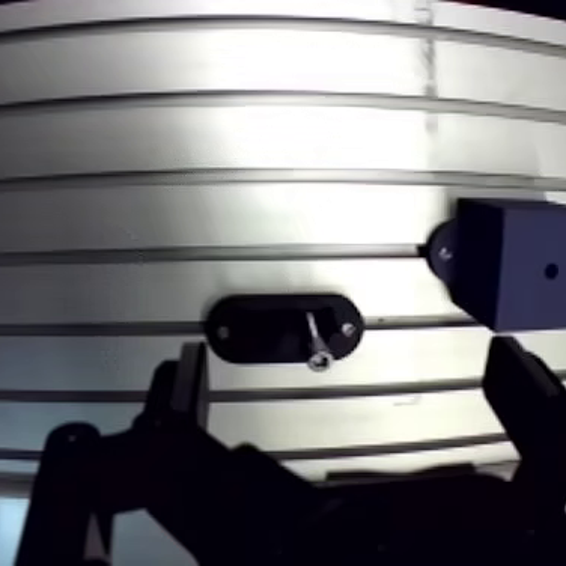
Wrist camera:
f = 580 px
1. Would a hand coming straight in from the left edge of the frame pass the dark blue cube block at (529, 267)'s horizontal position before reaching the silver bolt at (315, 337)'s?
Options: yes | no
no
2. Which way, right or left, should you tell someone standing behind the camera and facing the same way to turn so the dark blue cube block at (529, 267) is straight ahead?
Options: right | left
right
